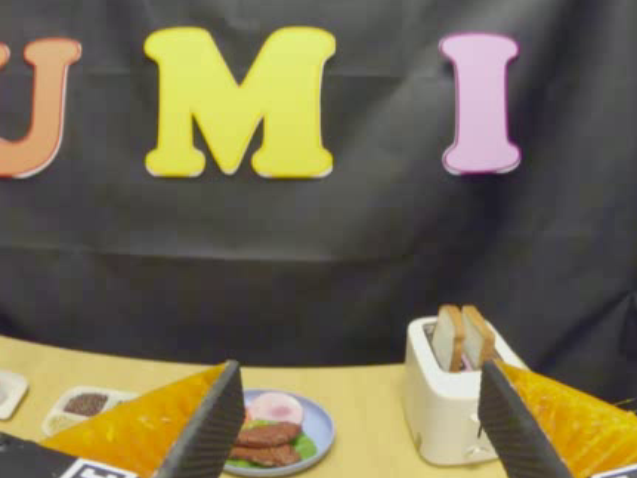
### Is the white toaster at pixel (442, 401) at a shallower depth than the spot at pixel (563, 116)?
yep

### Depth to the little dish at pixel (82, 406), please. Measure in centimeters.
61.8 centimeters, roughly.

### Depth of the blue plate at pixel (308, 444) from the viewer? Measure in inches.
23.6 inches.

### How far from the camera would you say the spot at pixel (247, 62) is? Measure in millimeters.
761 millimeters from the camera.

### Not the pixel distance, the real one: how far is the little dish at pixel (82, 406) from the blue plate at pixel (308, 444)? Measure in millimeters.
I get 342 millimeters.

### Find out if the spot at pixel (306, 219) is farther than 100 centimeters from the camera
nope

